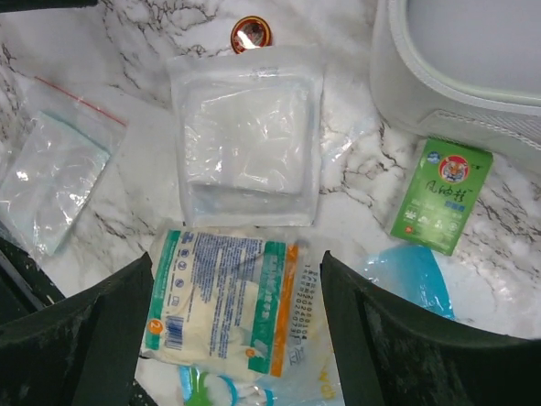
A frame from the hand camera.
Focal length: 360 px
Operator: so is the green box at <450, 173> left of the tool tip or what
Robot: No.
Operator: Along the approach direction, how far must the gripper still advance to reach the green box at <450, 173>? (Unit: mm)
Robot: 60 mm.
